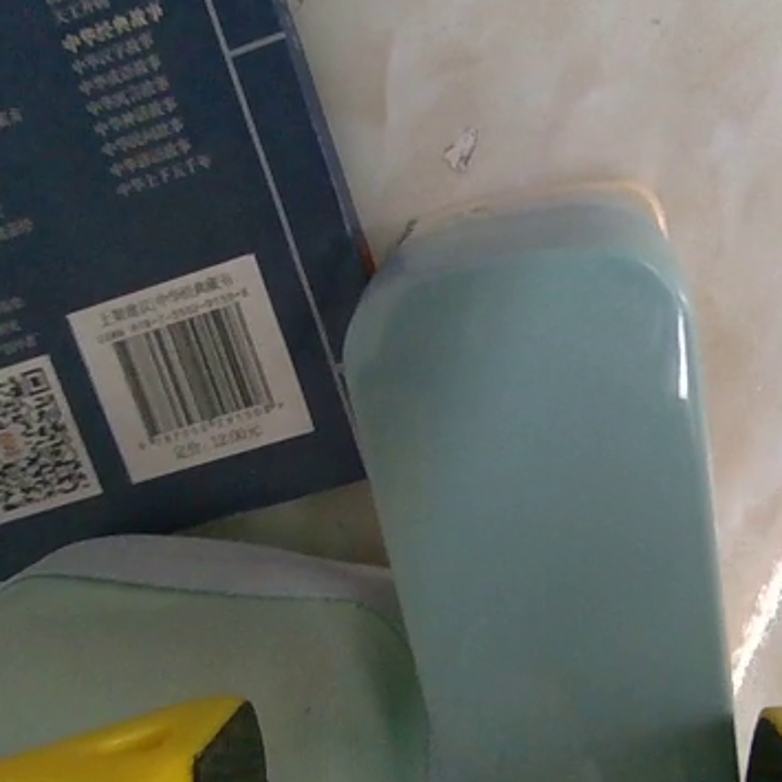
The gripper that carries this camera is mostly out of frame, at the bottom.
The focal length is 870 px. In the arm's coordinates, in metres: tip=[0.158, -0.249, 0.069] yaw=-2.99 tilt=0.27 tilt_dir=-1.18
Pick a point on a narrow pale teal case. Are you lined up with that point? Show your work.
Narrow pale teal case: at (531, 556)
Going straight down, the gripper lands at: (510, 690)
Offset right in the image ≈ 0.002 m
Offset up in the image ≈ 0.018 m
Image right, in the arm's axes = (cos(yaw), sin(yaw)) = (cos(-2.99), sin(-2.99)) = (-0.989, -0.151)
Image up, in the arm's axes = (-sin(yaw), cos(yaw)) = (0.151, -0.989)
Move = offset right · image right + offset up · image up = 0.002 · (-0.989, -0.151) + 0.018 · (0.151, -0.989) = (0.001, -0.018) m
Goal = tip + move = (0.158, -0.249) + (0.001, -0.018) = (0.159, -0.267) m
Length of the move = √(0.001² + (-0.018)²) = 0.018 m
Lined up (within 0.02 m)? 0.018 < 0.02, so yes
